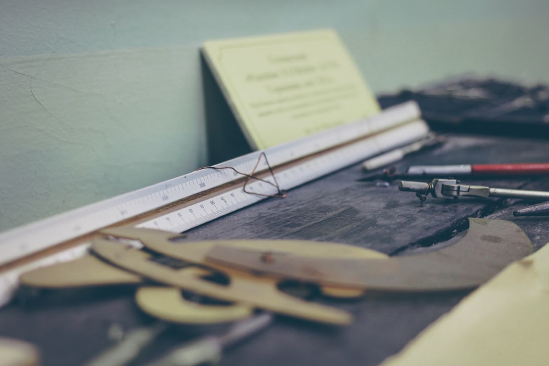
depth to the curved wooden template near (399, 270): 29.6 centimetres.
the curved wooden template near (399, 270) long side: 15.7 centimetres.
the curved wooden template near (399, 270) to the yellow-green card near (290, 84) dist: 24.8 centimetres.
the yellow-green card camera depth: 50.5 centimetres.
